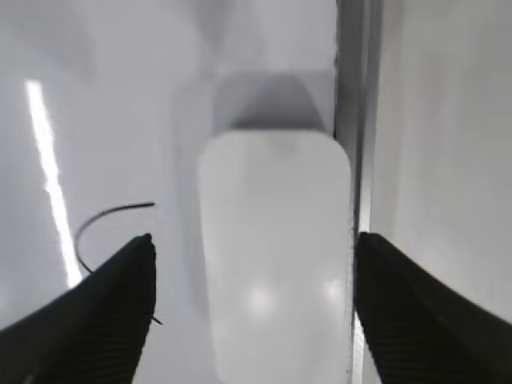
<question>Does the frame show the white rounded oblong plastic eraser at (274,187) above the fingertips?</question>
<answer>Yes.</answer>
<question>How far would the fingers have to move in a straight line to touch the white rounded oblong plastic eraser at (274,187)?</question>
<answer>Close to 4 centimeters.</answer>
